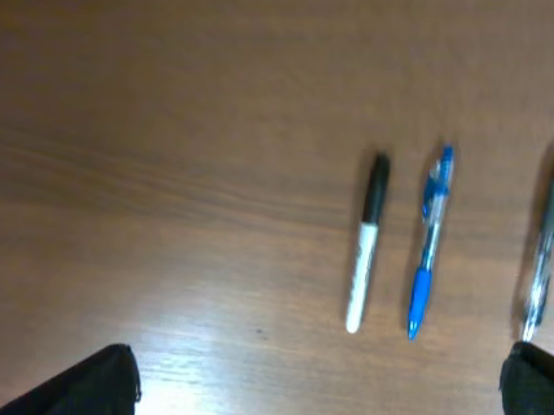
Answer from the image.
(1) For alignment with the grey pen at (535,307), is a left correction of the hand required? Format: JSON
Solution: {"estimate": false}
